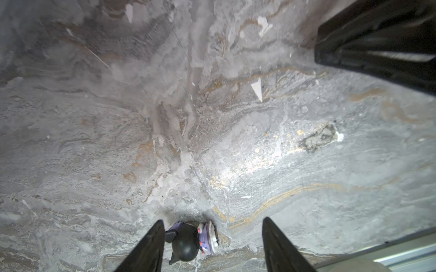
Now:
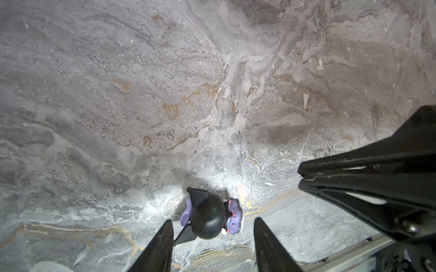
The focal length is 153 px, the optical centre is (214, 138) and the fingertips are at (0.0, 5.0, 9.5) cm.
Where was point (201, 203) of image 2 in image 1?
[173, 239]
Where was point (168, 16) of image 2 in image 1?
[88, 114]
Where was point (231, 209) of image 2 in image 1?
[201, 238]
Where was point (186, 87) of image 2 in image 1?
[129, 156]
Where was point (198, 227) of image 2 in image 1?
[178, 254]
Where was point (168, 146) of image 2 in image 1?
[143, 200]
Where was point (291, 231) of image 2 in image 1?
[299, 230]
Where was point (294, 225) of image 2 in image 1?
[300, 224]
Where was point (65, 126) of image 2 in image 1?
[89, 209]
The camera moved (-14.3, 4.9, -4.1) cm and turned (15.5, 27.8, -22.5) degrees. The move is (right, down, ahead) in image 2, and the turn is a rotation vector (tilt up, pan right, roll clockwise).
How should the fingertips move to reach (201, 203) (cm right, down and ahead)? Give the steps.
In image 1: (173, 239)
Lens distortion: small
Corrected for the turn = (173, 239) rotated by (-15.5, -27.8, 22.5) degrees = (-56, 324)
Parallax in x = -56 - 201 = -257 px
Pixels from centre = -56 - 214 = -270 px
Depth = (focal length * move right - pixels from centre * move ahead) / parallax = (153 * (-14.3) - (-270) * (-4.1)) / (-257) = (-2187.9 - 1107) / (-257) = -3294.9 / (-257) = 12.8 cm
Right of the camera ≈ -1.0 cm
Down from the camera ≈ 5.1 cm
Offset = (right, down, depth) - fingertips = (-1.0, 5.1, 12.8) - (0.0, 5.0, 9.5) = (-1.0, 0.1, 3.3) cm
Between the fingers? no
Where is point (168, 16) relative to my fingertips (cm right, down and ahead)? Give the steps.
In image 1: (88, 114)
Lens distortion: small
Corrected for the turn = (88, 114) rotated by (-15.5, -27.8, 22.5) degrees = (-83, 50)
Parallax in x = -83 - 168 = -251 px
Pixels from centre = -83 - 214 = -297 px
Depth = (focal length * move right - pixels from centre * move ahead) / parallax = (153 * (-14.3) - (-297) * (-4.1)) / (-251) = (-2187.9 - 1217.7) / (-251) = -3405.6 / (-251) = 13.6 cm
Right of the camera ≈ -4.0 cm
Down from the camera ≈ -10.3 cm
Offset = (right, down, depth) - fingertips = (-4.0, -10.3, 13.6) - (0.0, 5.0, 9.5) = (-4.0, -15.3, 4.1) cm
Between the fingers? no
